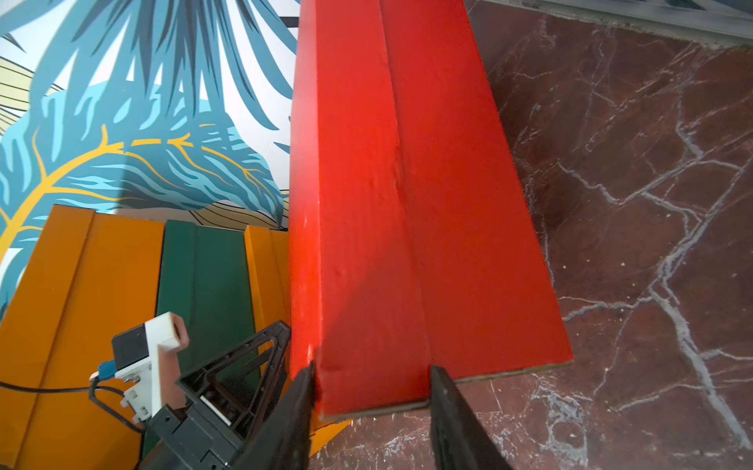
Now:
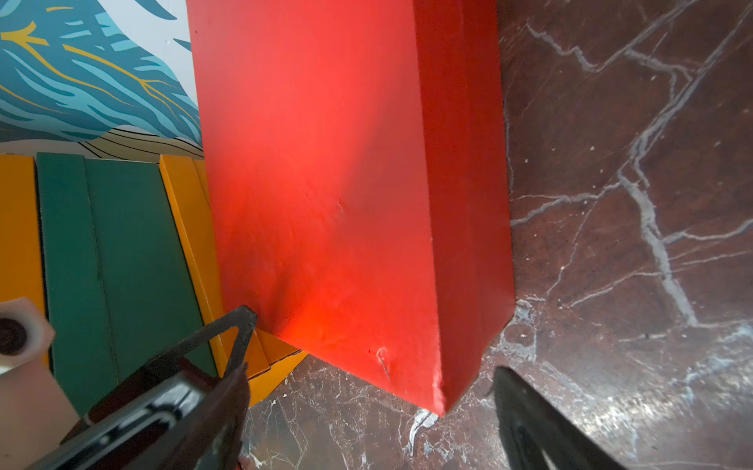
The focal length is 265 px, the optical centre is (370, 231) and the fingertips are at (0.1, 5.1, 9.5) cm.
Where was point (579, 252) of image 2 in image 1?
[621, 356]
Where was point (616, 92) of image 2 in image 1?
[638, 222]
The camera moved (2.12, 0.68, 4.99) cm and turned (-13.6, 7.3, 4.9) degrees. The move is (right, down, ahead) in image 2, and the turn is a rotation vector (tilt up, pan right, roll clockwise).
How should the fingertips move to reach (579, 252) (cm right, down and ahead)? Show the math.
In image 1: (621, 356)
Lens distortion: small
With the camera's turn undone = (621, 356) rotated by (13.6, -7.3, -4.9) degrees = (556, 261)
Parallax in x = 556 - 579 = -23 px
Pixels from centre = 556 - 370 = 186 px
Depth = (focal length * move right - pixels from centre * move ahead) / parallax = (265 * 2.12 - 186 * 4.99) / (-23) = (561.8 - 928.14) / (-23) = -366.34 / (-23) = 15.9 cm
Right of the camera = (x - centre x) * depth / focal length = (579 - 370) * 15.9 / 265 = 12.5 cm
Down from the camera = (y - centre y) * depth / focal length = (252 - 231) * 15.9 / 265 = 1.3 cm
From the fingertips = (right, down, depth) - fingertips = (12.5, 1.3, 15.9) - (0.1, 5.1, 9.5) = (12.4, -3.8, 6.4) cm
Would closing now pinch that exact spot? no
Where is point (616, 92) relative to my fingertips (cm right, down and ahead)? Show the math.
In image 1: (638, 222)
Lens distortion: small, but non-square pixels can throw off triangulation
Depth ≈ 15.0 cm
Right of the camera ≈ 14.0 cm
Down from the camera ≈ -7.4 cm
From the fingertips = (right, down, depth) - fingertips = (14.0, -7.4, 15.0) - (0.1, 5.1, 9.5) = (13.9, -12.5, 5.5) cm
Would closing now pinch that exact spot? no
